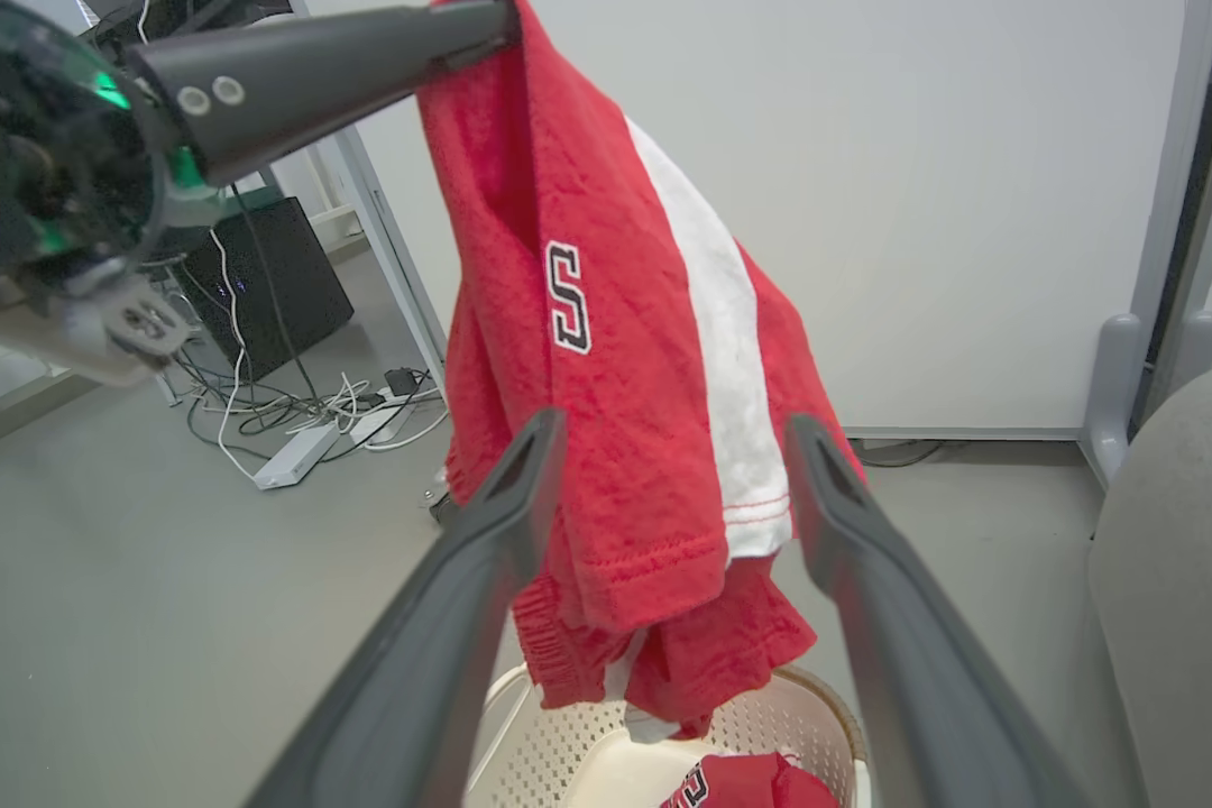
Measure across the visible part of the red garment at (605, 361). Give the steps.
True size ≈ 21.3 cm
Opposite edges: (475, 65), (750, 689)
Size in pixels = √((750 - 475)² + (689 - 65)²) = 682 px
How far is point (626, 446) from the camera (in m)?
0.133
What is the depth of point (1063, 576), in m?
0.622
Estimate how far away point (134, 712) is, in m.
0.699
